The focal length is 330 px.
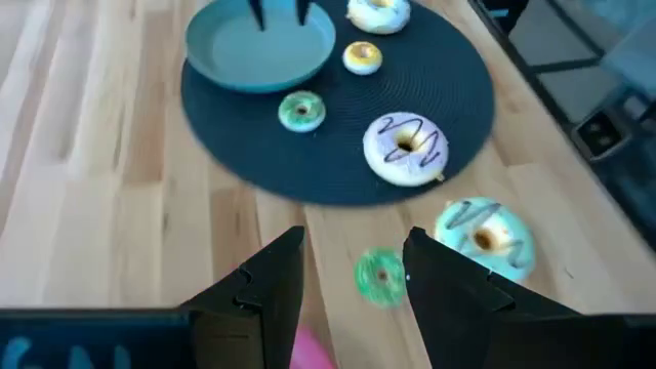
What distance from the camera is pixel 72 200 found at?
316 mm

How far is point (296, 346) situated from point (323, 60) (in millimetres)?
314

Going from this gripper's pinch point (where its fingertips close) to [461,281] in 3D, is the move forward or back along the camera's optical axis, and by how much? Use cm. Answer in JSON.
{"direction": "back", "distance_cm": 3.9}

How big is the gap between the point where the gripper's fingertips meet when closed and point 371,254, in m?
0.198

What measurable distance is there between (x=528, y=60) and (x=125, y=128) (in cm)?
55.5

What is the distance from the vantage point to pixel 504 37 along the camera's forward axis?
0.484 m

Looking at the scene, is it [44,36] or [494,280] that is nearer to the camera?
[494,280]

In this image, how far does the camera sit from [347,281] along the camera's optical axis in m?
0.292

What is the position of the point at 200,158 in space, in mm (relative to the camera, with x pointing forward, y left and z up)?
(348, 137, 31)

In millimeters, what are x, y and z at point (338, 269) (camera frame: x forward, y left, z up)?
(297, -7, -73)

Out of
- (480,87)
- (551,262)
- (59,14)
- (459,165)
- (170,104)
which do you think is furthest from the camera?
(59,14)

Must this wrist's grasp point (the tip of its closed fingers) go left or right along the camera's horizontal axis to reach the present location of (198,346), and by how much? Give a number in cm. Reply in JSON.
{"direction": "left", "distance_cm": 2.4}

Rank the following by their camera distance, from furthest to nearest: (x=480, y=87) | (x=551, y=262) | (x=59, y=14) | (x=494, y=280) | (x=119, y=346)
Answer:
(x=59, y=14) → (x=480, y=87) → (x=551, y=262) → (x=494, y=280) → (x=119, y=346)

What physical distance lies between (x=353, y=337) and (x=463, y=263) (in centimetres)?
21.6

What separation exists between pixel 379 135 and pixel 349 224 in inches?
3.74

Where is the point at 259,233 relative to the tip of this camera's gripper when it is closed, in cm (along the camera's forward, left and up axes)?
(20.0, 7.6, -2.3)

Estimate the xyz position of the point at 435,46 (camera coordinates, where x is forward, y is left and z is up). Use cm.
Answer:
(46.0, -14.6, 19.6)

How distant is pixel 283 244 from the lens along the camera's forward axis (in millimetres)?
90

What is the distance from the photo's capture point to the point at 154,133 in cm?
36.2

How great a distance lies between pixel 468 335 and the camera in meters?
0.067

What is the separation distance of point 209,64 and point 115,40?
5.67 inches

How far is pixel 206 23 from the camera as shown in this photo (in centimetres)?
43.4

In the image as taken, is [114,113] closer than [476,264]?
No

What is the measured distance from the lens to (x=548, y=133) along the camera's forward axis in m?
0.393

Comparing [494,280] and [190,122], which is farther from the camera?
[190,122]

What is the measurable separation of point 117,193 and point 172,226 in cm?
7.0

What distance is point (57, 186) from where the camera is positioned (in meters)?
0.323
